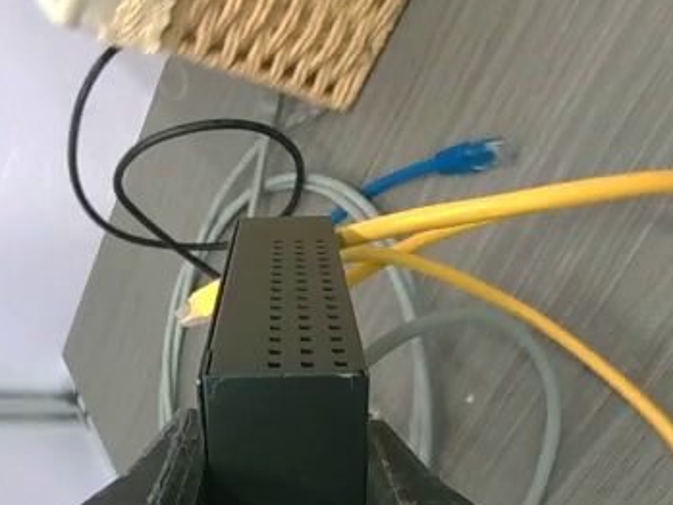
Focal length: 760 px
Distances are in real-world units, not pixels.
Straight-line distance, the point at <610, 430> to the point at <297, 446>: 23 centimetres.
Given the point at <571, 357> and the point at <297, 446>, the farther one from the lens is the point at <571, 357>.
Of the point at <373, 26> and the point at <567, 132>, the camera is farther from the point at <373, 26>.
